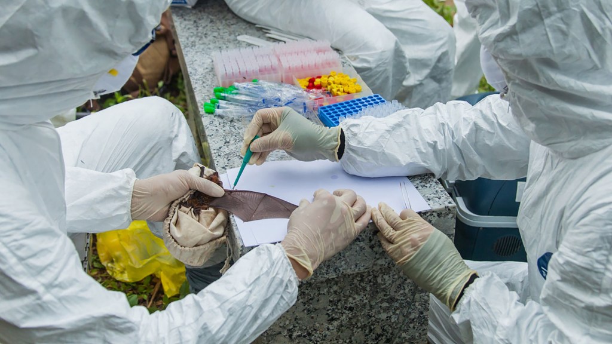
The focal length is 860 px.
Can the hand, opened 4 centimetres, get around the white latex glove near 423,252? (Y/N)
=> N
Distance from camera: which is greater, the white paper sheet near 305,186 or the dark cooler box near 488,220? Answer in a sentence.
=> Measured from the camera, the farther of the white paper sheet near 305,186 and the dark cooler box near 488,220 is the dark cooler box.
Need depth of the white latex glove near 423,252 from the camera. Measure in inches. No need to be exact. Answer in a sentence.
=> The camera is separated from the white latex glove near 423,252 by 50 inches.
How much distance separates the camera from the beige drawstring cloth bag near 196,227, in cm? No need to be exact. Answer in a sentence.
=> The beige drawstring cloth bag near 196,227 appears at a camera distance of 132 centimetres.
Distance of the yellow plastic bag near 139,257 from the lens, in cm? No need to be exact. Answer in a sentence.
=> The yellow plastic bag near 139,257 sits 179 centimetres from the camera.
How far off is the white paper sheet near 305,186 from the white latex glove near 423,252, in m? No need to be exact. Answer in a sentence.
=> The white paper sheet near 305,186 lies at a distance from the white latex glove near 423,252 of about 0.23 metres.
